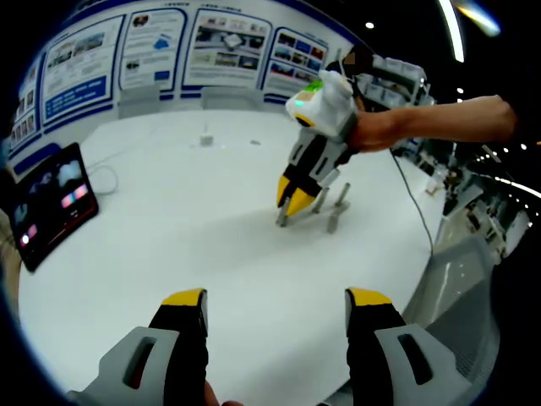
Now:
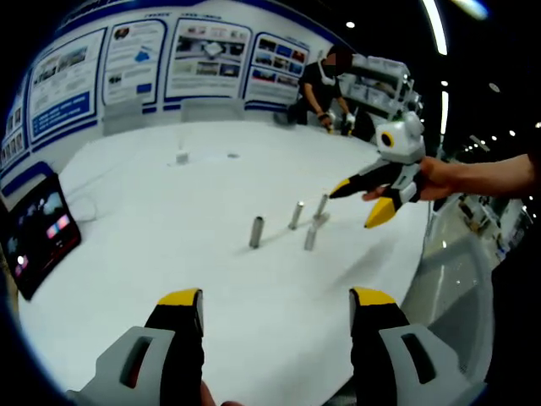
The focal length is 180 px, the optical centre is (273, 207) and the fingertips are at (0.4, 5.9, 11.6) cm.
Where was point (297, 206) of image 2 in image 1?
[324, 190]
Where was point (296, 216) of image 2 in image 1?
[320, 200]
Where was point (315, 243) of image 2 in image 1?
[337, 227]
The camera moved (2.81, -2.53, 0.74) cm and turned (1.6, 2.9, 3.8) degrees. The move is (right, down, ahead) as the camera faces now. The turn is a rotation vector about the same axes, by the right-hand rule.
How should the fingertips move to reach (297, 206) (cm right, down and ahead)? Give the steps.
Match in image 1: (324, 190)
Lens distortion: small
Corrected for the turn = (324, 190) rotated by (-1.6, -2.9, -3.8) degrees = (313, 192)
Shift in x = 313 - 297 = 16 px
Pixels from centre = 313 - 273 = 40 px
Depth = (focal length * move right - pixels from centre * move ahead) / shift = (180 * 2.81 - 40 * 0.74) / 16 = (505.8 - 29.6) / 16 = 476.2 / 16 = 29.8 cm
Right of the camera = (x - centre x) * depth / focal length = (297 - 273) * 29.8 / 180 = 4.0 cm
Down from the camera = (y - centre y) * depth / focal length = (206 - 207) * 29.8 / 180 = -0.2 cm
Offset = (right, down, depth) - fingertips = (4.0, -0.2, 29.8) - (0.4, 5.9, 11.6) = (3.6, -6.1, 18.2) cm
Between the fingers? no
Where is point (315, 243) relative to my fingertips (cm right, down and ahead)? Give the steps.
Match in image 1: (337, 227)
Lens distortion: small
Corrected for the turn = (337, 227) rotated by (-1.6, -2.9, -3.8) degrees = (328, 228)
Shift in y = 228 - 243 = -15 px
Pixels from centre = 228 - 207 = 21 px
Depth = (focal length * move down - pixels from centre * move ahead) / shift = (180 * (-2.53) - 21 * 0.74) / (-15) = (-455.4 - 15.54) / (-15) = -470.94 / (-15) = 31.4 cm
Right of the camera ≈ 7.6 cm
Down from the camera ≈ 6.5 cm
Offset = (right, down, depth) - fingertips = (7.6, 6.5, 31.4) - (0.4, 5.9, 11.6) = (7.2, 0.6, 19.8) cm
Between the fingers? no
